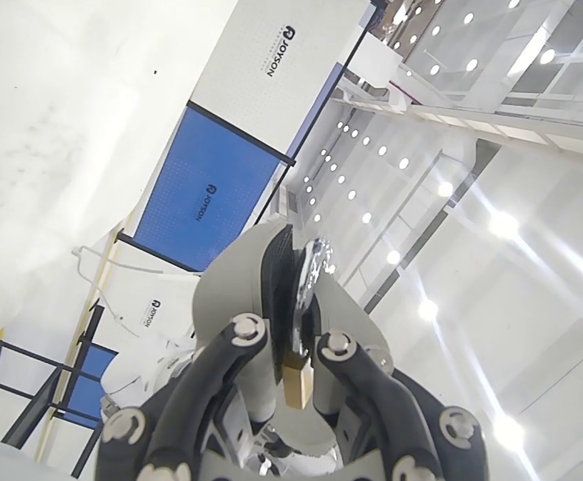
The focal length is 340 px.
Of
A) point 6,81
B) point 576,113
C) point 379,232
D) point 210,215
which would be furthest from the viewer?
point 379,232

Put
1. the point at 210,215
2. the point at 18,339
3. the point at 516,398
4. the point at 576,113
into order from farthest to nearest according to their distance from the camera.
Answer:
the point at 576,113 → the point at 516,398 → the point at 210,215 → the point at 18,339

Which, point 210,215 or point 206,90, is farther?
point 210,215

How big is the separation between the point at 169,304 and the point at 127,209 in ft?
11.931

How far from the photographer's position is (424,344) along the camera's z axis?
8842mm

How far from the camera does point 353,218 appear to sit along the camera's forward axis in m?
12.805

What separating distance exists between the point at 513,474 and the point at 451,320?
11.450ft

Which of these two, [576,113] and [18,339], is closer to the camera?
[18,339]

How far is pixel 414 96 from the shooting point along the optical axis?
447.06 inches

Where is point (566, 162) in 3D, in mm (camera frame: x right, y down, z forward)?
(5964, -1699, 7095)

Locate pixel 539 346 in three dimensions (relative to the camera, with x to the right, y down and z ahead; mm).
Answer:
(4941, 2095, 6401)

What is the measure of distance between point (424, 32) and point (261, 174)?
13316 millimetres

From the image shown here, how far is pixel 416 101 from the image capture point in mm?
11552

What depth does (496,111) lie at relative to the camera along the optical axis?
9468 mm

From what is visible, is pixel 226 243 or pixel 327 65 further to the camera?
pixel 226 243

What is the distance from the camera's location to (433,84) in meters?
11.493

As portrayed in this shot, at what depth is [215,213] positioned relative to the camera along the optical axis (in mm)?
3460

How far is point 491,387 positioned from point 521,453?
4.393 feet

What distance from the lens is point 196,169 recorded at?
328.3 centimetres

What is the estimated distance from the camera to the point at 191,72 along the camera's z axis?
1.734 ft

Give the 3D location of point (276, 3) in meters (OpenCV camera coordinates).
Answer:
(-0.120, -1.841, 2.695)

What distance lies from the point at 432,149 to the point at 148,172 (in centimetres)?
1169.6

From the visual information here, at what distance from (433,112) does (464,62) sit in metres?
1.979
